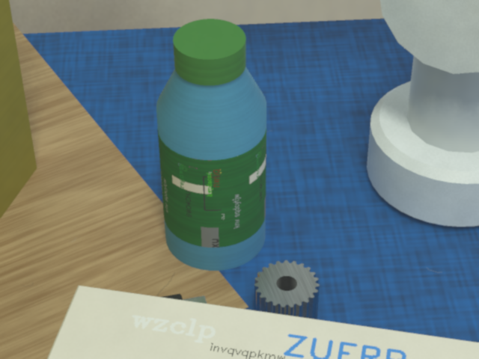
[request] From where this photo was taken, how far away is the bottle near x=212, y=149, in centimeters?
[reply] 47.0 centimeters.
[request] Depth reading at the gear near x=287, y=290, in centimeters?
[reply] 49.1 centimeters.
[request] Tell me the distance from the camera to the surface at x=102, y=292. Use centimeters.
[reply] 43.0 centimeters.
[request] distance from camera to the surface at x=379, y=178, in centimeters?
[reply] 54.7 centimeters.
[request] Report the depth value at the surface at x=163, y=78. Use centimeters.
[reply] 63.3 centimeters.
